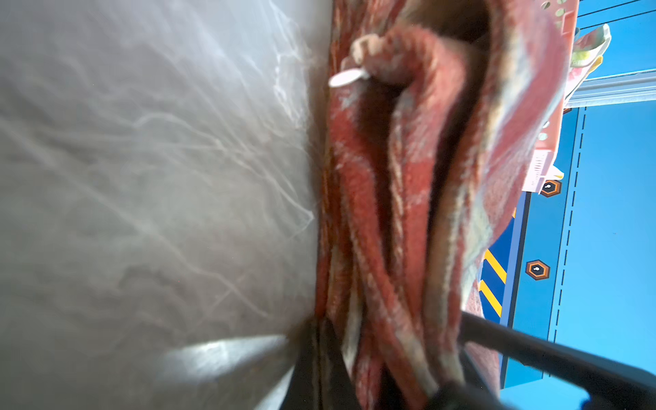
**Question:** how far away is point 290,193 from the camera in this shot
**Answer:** 82 mm.

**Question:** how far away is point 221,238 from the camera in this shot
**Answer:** 65 mm.

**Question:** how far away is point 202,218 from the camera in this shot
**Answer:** 61 mm.

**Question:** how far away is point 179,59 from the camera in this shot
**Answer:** 52 mm.

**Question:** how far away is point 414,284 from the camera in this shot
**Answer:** 69 mm.

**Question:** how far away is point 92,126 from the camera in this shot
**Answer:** 44 mm.

